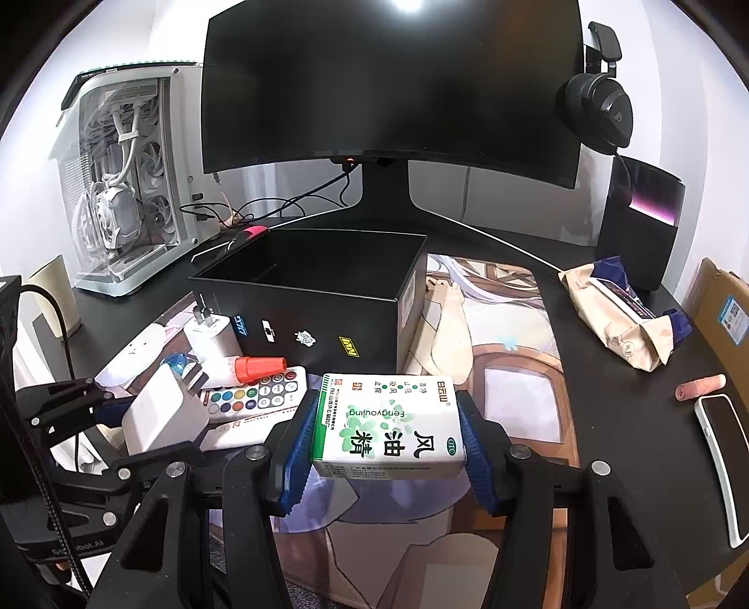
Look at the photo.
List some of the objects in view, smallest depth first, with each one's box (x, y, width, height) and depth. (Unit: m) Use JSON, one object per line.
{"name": "cardboard box", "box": [310, 374, 155, 106], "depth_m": 0.099}
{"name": "white power adapter", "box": [122, 364, 87, 91], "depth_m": 0.110}
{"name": "black open box", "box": [191, 228, 236, 146], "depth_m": 0.170}
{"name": "white tube with orange cap", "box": [201, 356, 86, 33], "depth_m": 0.180}
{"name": "white power adapter", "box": [184, 306, 59, 56], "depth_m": 0.181}
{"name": "white remote control", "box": [201, 366, 106, 58], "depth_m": 0.187}

